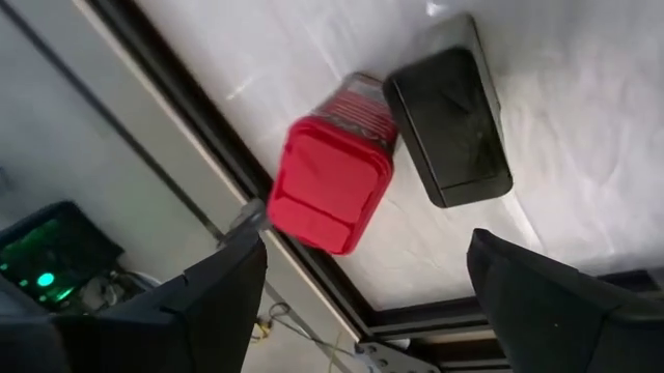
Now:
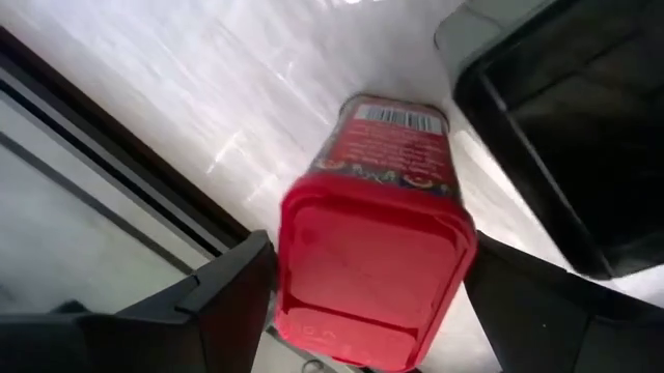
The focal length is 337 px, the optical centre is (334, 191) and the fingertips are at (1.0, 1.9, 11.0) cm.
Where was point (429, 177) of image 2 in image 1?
[377, 134]
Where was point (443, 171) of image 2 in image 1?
[389, 134]
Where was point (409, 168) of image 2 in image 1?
[367, 126]
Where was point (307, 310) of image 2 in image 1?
[289, 200]
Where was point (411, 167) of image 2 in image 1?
[369, 126]
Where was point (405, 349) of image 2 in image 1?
[342, 237]
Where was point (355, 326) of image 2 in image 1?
[315, 216]
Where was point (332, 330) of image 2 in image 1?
[301, 216]
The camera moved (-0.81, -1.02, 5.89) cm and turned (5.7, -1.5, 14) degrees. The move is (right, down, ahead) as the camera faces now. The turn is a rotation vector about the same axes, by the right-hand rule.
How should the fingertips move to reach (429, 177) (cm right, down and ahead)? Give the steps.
Match in image 1: (377, 134)
Lens distortion: small
Corrected for the turn = (377, 134) rotated by (-5.7, 1.5, -14) degrees = (374, 158)
Shift in x = 374 - 429 = -55 px
Pixels from centre = 374 - 334 = 40 px
Depth = (focal length × move right - pixels from centre × move ahead) / shift = (337 × (-0.81) - 40 × 5.89) / (-55) = (-272.97 - 235.6) / (-55) = -508.57 / (-55) = 9.2 cm
Right of the camera = (x - centre x) × depth / focal length = (429 - 334) × 9.2 / 337 = 2.6 cm
Down from the camera = (y - centre y) × depth / focal length = (177 - 191) × 9.2 / 337 = -0.4 cm
Offset = (right, down, depth) - fingertips = (2.6, -0.4, 9.2) - (1.0, 1.9, 11.0) = (1.6, -2.3, -1.8) cm
Between the fingers? no
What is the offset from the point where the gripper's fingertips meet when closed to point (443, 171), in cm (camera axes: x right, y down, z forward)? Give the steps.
Match in image 1: (389, 134)
Lens distortion: small
Corrected for the turn = (389, 134) rotated by (-5.7, 1.5, -14) degrees = (386, 155)
Shift in x = 386 - 443 = -57 px
Pixels from centre = 386 - 334 = 52 px
Depth = (focal length × move right - pixels from centre × move ahead) / shift = (337 × (-0.81) - 52 × 5.89) / (-57) = (-272.97 - 306.28) / (-57) = -579.25 / (-57) = 10.2 cm
Right of the camera = (x - centre x) × depth / focal length = (443 - 334) × 10.2 / 337 = 3.3 cm
Down from the camera = (y - centre y) × depth / focal length = (171 - 191) × 10.2 / 337 = -0.6 cm
Offset = (right, down, depth) - fingertips = (3.3, -0.6, 10.2) - (1.0, 1.9, 11.0) = (2.3, -2.5, -0.8) cm
Between the fingers? no
